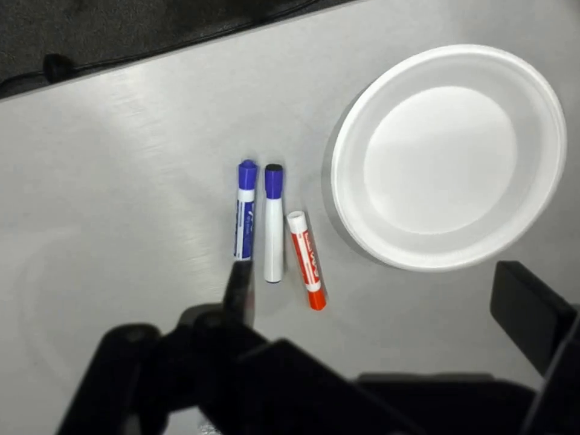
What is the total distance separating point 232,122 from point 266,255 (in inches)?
5.75

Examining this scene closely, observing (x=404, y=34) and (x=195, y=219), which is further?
(x=195, y=219)

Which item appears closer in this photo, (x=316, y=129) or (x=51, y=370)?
(x=316, y=129)

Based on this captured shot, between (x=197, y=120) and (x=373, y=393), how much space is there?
0.375 m

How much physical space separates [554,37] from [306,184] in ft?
0.865

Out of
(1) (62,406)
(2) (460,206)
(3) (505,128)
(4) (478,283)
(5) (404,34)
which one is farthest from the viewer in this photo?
(1) (62,406)

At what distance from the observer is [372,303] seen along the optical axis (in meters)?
0.516

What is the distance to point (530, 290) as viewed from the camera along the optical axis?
0.135 meters

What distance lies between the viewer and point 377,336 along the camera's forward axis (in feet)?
1.755

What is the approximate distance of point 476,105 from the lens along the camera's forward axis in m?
0.426

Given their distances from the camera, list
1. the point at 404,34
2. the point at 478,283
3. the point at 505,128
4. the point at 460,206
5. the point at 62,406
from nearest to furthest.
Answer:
the point at 404,34 → the point at 505,128 → the point at 460,206 → the point at 478,283 → the point at 62,406

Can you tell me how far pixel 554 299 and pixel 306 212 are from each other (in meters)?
0.345

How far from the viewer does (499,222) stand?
476mm

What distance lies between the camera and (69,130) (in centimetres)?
42.2

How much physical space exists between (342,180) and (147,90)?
201mm

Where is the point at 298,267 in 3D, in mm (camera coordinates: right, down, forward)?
(9, 55, 492)

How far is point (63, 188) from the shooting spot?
0.443 metres

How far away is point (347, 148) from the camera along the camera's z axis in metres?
0.419

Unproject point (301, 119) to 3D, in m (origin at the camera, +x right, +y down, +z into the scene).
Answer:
(0.011, -0.094, 0.428)

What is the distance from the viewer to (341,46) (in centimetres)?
40.4

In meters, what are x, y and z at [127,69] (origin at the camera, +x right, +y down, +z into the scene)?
(-0.149, -0.135, 0.403)

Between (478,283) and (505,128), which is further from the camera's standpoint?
(478,283)

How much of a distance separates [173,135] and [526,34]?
33.9 centimetres
